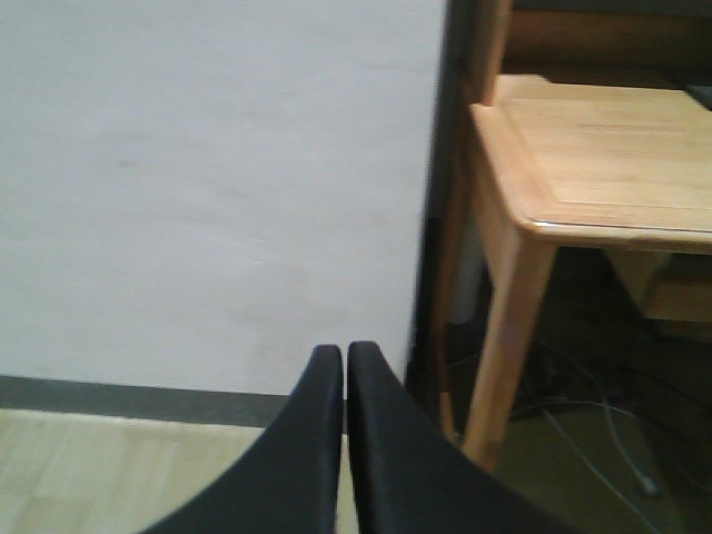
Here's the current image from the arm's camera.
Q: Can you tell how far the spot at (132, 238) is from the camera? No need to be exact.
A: Its depth is about 37 inches.
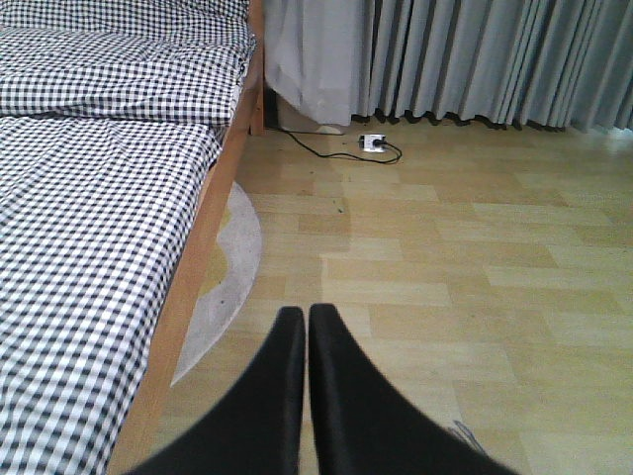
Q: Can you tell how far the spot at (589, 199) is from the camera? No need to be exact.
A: Its depth is about 78 inches.
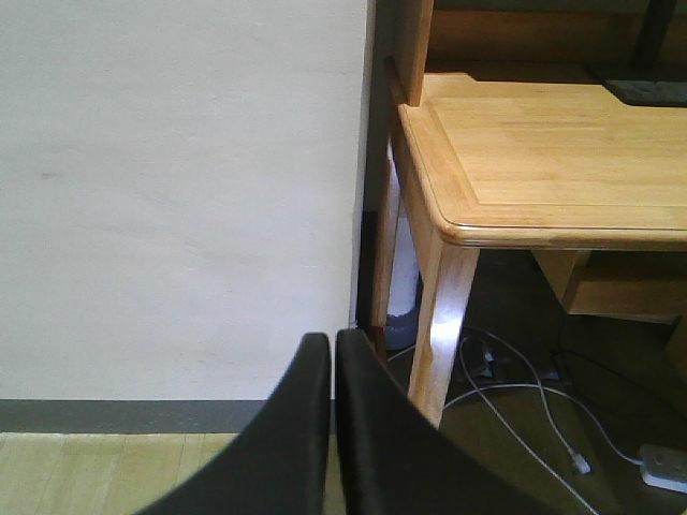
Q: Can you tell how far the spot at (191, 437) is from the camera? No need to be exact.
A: Its depth is about 44 inches.
